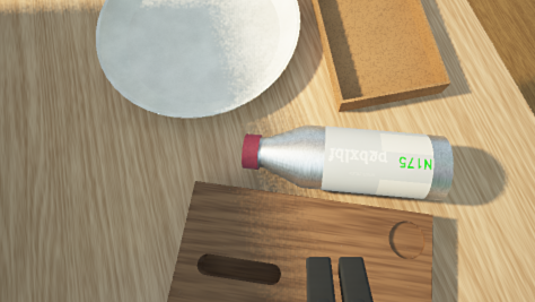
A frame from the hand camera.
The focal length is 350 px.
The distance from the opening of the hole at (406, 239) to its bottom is 0.4 cm.
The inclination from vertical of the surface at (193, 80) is 90°.
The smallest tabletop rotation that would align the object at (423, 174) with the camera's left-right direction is 7°.
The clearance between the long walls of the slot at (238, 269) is 1.5 cm.
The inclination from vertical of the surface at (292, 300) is 90°.
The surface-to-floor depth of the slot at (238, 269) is 1.8 cm.
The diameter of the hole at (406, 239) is 2.9 cm.
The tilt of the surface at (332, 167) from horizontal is 29°.
